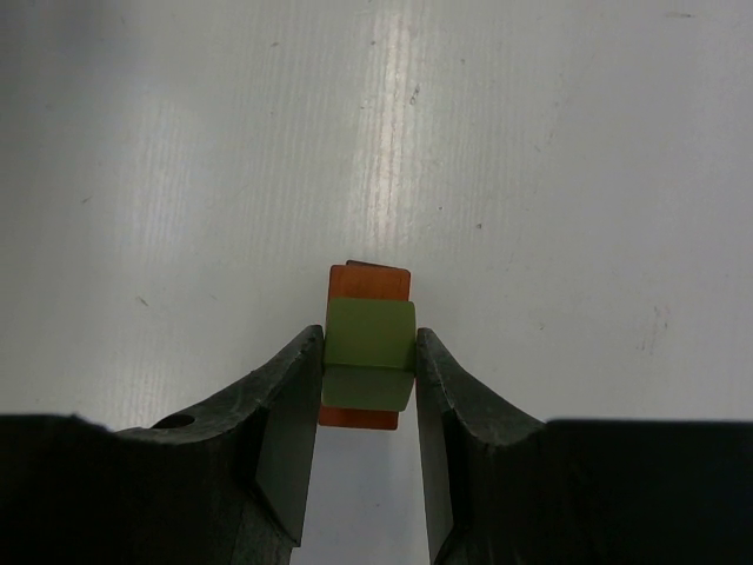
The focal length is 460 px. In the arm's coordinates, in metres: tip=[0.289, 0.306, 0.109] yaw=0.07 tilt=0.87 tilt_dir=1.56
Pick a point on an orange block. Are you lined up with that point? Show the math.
Orange block: at (357, 279)
Spot straight below the gripper: (368, 338)
Gap right in the picture ≈ -0.003 m
Gap up in the picture ≈ 0.018 m
Picture right, in the arm's axes = (cos(yaw), sin(yaw)) = (cos(0.07), sin(0.07)) = (0.998, 0.070)
Picture up, in the arm's axes = (-sin(yaw), cos(yaw)) = (-0.070, 0.998)
Move = gap right × picture right + gap up × picture up = -0.003 × (0.998, 0.070) + 0.018 × (-0.070, 0.998) = (-0.004, 0.018) m
Goal = tip + move = (0.289, 0.306) + (-0.004, 0.018) = (0.285, 0.324) m
Distance to move = √((-0.004)² + 0.018²) = 0.018 m
Lined up (within 0.02 m)? 0.018 < 0.02, so yes
